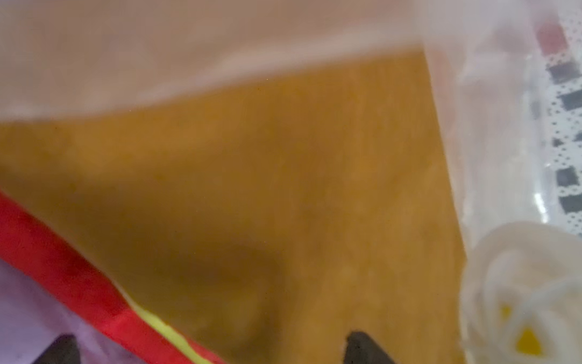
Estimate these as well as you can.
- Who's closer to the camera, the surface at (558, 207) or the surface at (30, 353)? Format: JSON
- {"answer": "surface at (30, 353)"}
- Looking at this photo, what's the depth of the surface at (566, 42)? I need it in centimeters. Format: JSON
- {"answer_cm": 44.3}
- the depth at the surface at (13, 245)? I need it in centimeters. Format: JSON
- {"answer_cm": 11.1}
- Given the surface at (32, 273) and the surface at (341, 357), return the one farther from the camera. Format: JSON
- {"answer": "surface at (341, 357)"}
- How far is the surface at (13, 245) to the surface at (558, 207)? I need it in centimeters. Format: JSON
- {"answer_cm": 57.0}
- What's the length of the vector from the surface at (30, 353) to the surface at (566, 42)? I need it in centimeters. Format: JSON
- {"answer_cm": 53.3}
